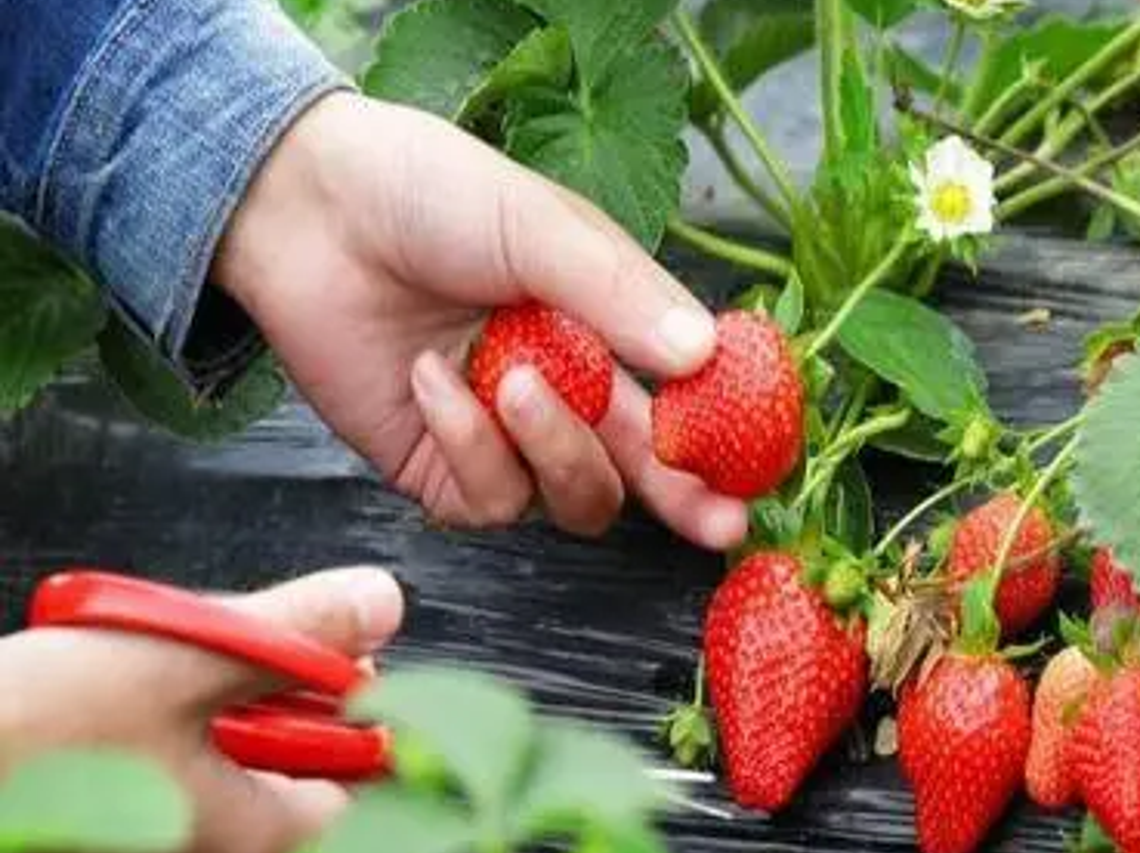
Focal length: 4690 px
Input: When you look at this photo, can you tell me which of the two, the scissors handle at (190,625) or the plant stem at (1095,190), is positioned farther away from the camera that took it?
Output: the plant stem
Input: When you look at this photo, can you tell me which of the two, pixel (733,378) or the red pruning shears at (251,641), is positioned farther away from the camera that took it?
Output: pixel (733,378)
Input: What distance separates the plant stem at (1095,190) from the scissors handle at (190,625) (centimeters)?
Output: 39.5 cm
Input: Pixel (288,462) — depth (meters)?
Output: 1.410 m
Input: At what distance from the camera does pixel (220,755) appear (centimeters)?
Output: 112.1 cm
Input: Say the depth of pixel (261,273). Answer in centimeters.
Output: 130.3 cm
